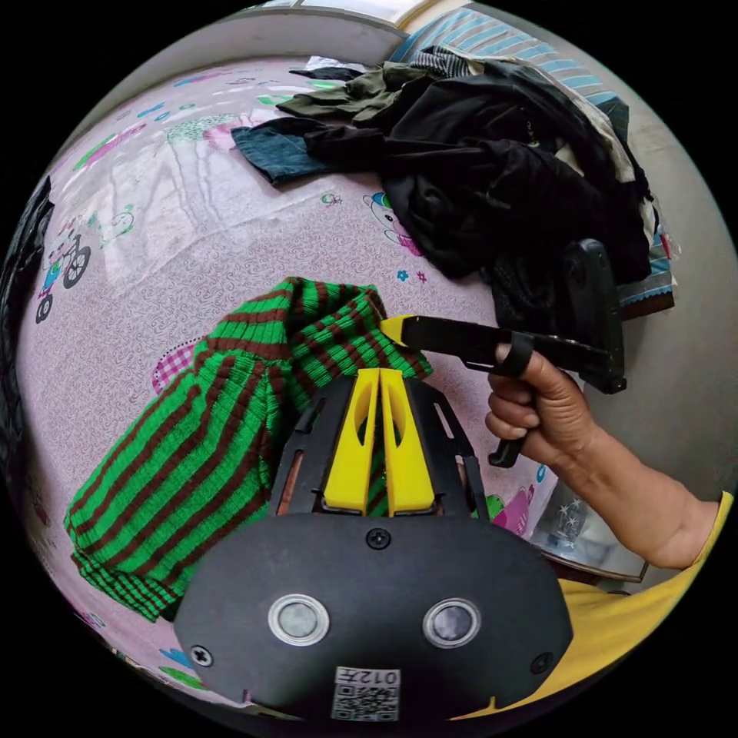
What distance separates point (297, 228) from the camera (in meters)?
0.195

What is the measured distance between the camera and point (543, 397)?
0.122 m

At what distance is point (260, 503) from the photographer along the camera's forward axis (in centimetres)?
11.9

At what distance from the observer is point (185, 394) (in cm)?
11.2

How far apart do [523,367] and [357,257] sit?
7.74 inches

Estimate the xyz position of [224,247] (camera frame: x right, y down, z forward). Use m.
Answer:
(-0.146, -0.124, 0.161)

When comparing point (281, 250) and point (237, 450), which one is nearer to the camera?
point (237, 450)

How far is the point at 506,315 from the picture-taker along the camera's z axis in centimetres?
30.6

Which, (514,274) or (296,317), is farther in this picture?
(514,274)

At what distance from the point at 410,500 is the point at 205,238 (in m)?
0.268

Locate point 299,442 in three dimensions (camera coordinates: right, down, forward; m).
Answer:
(-0.029, 0.026, 0.079)

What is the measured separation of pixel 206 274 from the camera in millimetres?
153

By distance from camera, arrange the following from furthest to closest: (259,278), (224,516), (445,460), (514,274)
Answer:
1. (514,274)
2. (259,278)
3. (224,516)
4. (445,460)

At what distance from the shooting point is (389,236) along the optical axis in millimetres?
244

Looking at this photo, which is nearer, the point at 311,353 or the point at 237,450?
the point at 237,450

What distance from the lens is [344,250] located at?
214 mm

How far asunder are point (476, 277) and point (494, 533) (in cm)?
36.6

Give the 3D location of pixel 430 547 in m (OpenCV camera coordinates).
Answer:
(0.015, 0.044, 0.044)

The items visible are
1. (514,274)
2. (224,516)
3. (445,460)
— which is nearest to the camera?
(445,460)

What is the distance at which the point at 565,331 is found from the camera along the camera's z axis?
0.307m

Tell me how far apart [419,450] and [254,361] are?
0.096 meters

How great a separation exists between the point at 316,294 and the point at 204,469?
152 millimetres

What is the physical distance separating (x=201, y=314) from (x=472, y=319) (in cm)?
32.5
